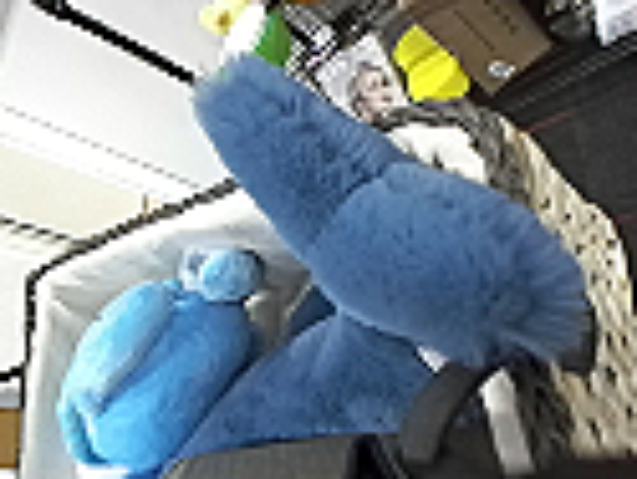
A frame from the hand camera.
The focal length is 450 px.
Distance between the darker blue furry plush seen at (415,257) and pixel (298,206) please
3.4 cm

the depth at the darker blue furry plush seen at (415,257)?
11.0 cm

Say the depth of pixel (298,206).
12.1 cm

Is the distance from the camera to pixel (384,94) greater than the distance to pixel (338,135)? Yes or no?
Yes

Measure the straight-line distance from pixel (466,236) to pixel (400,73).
98.3 cm

